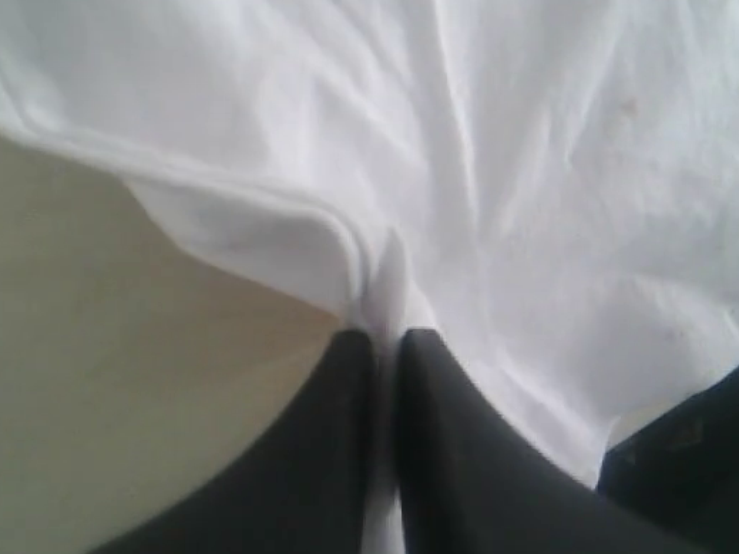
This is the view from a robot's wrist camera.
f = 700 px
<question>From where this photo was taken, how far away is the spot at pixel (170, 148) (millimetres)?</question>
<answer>138 millimetres from the camera.</answer>
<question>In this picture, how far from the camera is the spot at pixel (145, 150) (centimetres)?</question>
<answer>I'd say 13.6 centimetres.</answer>
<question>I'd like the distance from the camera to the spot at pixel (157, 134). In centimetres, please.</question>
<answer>Roughly 13.7 centimetres from the viewpoint.</answer>
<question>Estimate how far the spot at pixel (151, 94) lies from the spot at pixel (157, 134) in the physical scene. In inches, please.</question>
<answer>~0.3 inches</answer>
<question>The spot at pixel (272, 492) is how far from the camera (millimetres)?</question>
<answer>The depth is 73 millimetres.</answer>
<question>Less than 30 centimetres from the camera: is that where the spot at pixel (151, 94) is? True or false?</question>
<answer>True.</answer>
